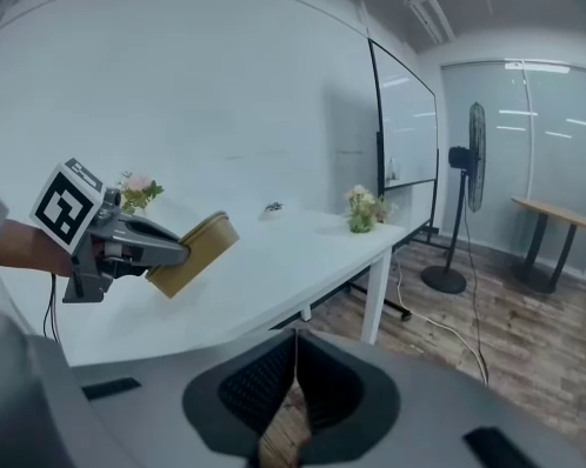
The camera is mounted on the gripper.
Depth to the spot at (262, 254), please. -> Close to 483 millimeters.
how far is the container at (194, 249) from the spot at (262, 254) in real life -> About 258 millimeters.
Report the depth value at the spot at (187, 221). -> Its depth is about 690 millimeters.
